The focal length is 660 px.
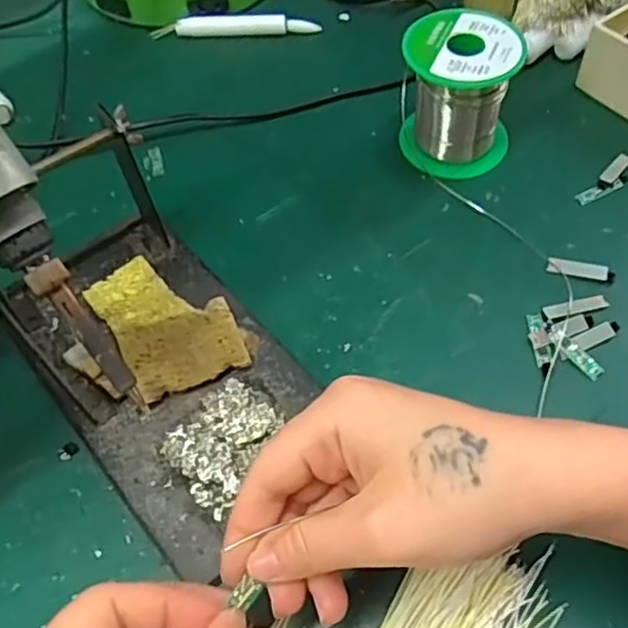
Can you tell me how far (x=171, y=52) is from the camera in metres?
0.483

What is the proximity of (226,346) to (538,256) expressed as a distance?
17.8 centimetres

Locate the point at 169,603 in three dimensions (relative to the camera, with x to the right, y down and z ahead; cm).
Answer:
(-4.8, 9.6, 22.2)

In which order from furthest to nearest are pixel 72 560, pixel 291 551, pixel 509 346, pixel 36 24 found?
pixel 36 24 > pixel 509 346 > pixel 72 560 > pixel 291 551

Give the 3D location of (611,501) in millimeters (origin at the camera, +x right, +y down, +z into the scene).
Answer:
(96, 61, 207)

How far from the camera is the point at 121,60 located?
0.476m

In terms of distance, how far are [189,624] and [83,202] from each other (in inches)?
10.52

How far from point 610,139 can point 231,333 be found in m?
0.271

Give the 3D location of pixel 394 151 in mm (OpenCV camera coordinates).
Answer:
(51, -103, 419)

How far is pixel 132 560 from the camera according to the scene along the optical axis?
29.3 cm

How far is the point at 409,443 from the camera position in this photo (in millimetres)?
213

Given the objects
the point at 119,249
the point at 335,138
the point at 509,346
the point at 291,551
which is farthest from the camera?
the point at 335,138

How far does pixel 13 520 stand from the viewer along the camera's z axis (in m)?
0.308

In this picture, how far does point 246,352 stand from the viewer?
0.325 m

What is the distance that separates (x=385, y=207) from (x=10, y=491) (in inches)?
9.68

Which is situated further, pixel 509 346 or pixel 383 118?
pixel 383 118

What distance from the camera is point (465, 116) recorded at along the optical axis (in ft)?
1.275

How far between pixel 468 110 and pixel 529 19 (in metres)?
0.110

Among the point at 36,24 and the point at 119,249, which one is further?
the point at 36,24

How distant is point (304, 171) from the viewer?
1.358 ft

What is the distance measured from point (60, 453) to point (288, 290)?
0.455 ft

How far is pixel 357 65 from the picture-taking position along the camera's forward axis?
463 millimetres

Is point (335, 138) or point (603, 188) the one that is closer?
point (603, 188)
